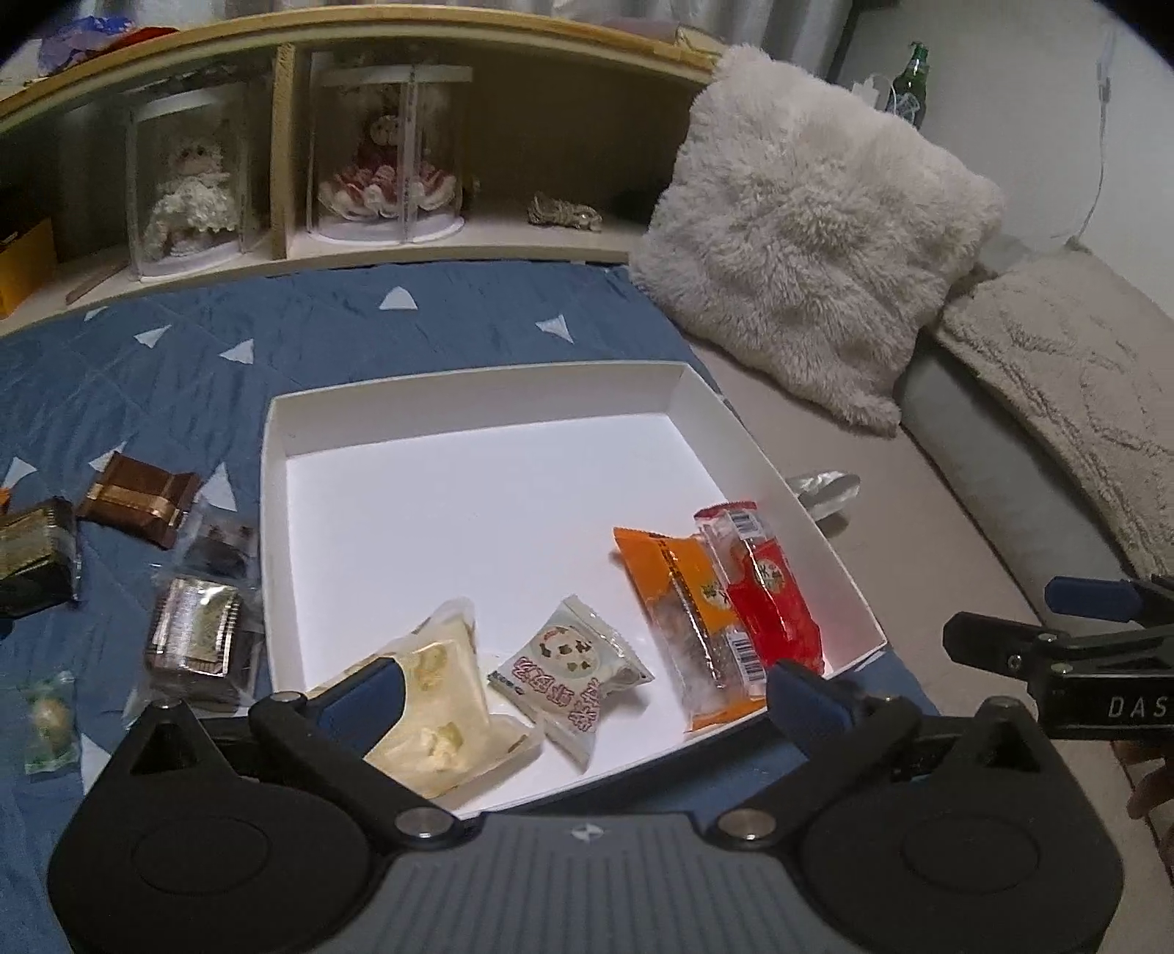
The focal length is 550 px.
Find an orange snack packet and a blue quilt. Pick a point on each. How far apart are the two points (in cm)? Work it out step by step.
Orange snack packet: pixel (719, 677), depth: about 27.8 cm
Blue quilt: pixel (169, 379), depth: about 33.9 cm
Offset across the image: about 45.9 cm
Depth offset = 33.9 - 27.8 = 6.1 cm
Straight-line distance = sqrt(offset across the image^2 + depth offset^2) = sqrt(45.9^2 + 6.1^2) = 46.3 cm
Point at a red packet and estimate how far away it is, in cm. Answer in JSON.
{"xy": [756, 574], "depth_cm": 31.8}
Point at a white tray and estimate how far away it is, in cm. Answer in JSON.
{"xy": [405, 494], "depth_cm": 34.0}
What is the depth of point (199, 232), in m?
0.428
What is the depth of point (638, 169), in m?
0.771
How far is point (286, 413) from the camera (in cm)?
31.4
